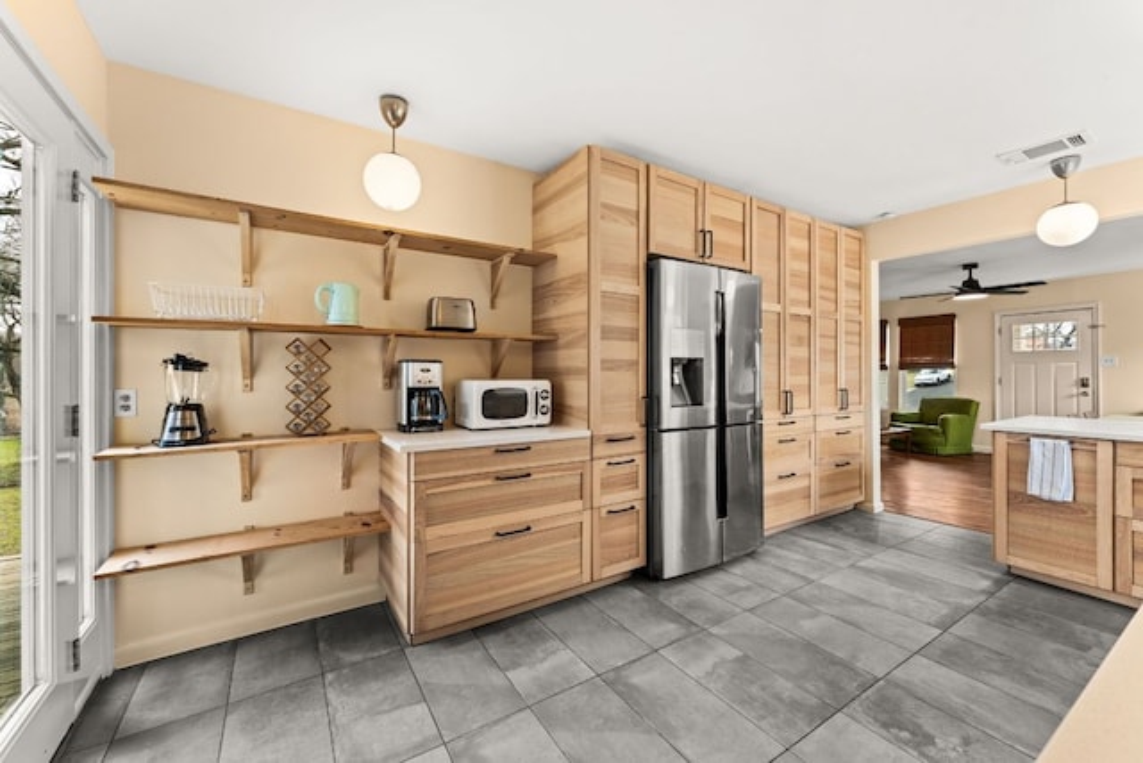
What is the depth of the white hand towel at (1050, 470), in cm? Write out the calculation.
Edge pixels: (1050, 438), (1050, 501)
Actual size: about 34.3 cm
Apparent size = 501 - 438 = 63 px
Focal length: about 480 px
Distance = focal length * actual size / apparent size = 480 * 34.3 / 63 = 261.3 cm
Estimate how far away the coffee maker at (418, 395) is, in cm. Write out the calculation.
Edge pixels: (421, 359), (421, 431)
Actual size: about 36.7 cm
Apparent size = 431 - 359 = 72 px
Distance = focal length * actual size / apparent size = 480 * 36.7 / 72 = 244.7 cm
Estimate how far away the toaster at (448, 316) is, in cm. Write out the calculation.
Edge pixels: (426, 313), (476, 313)
Actual size: about 26.5 cm
Apparent size = 476 - 426 = 50 px
Distance = focal length * actual size / apparent size = 480 * 26.5 / 50 = 254.4 cm
